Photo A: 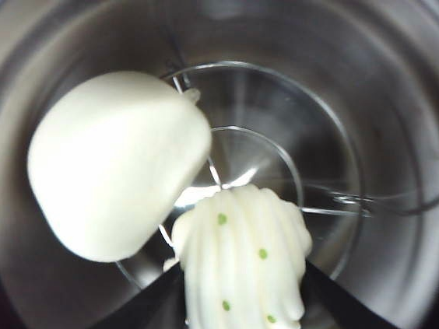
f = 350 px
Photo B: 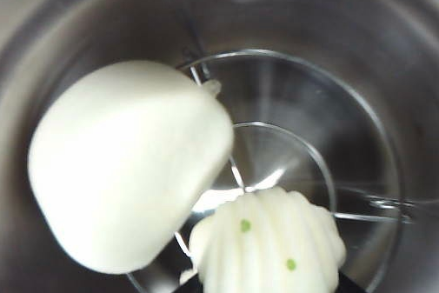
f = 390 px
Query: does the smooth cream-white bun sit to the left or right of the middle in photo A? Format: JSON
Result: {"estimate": "left"}
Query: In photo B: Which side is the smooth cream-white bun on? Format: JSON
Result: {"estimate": "left"}
